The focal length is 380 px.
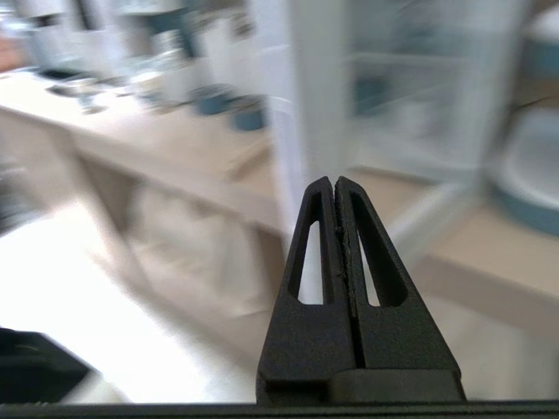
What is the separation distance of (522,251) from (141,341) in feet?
4.985

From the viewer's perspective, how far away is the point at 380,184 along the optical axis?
70.7 cm

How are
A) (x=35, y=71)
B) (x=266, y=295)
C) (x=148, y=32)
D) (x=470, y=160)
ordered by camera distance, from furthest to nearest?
(x=35, y=71), (x=148, y=32), (x=266, y=295), (x=470, y=160)

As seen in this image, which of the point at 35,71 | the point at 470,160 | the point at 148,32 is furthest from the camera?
the point at 35,71

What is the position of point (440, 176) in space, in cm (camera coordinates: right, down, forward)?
(28.7, -6.0, 65.5)

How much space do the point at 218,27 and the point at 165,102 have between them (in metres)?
0.303

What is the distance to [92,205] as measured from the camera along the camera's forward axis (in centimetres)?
152.2

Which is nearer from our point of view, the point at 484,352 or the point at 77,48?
the point at 484,352

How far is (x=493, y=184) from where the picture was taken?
0.616 m

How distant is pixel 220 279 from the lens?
48.18 inches

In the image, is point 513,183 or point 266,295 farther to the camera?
point 266,295

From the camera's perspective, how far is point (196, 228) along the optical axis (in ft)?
4.210

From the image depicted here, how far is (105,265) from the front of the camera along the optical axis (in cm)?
201.5

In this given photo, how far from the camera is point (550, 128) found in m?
0.715

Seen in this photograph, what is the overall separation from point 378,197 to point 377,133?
0.514 feet

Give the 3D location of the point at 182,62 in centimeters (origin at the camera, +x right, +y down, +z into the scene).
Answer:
(-29.6, -45.4, 118.7)

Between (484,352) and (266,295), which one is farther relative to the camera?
(266,295)

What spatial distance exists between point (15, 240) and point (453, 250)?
8.398 feet

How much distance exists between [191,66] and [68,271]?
1.405 m

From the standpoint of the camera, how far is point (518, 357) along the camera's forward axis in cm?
67.8

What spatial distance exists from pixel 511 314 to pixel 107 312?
1.710 metres

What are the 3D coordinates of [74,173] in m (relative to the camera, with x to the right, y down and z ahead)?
(-0.750, -0.132, 1.440)

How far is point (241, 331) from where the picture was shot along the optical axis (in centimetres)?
133.1
